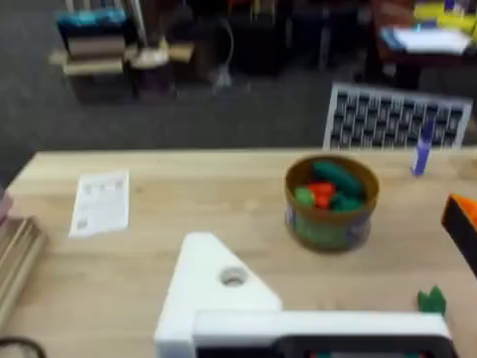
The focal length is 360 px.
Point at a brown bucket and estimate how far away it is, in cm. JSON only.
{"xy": [329, 230], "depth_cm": 50.6}
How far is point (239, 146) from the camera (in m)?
2.501
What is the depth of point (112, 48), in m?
3.075
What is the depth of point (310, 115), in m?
2.816
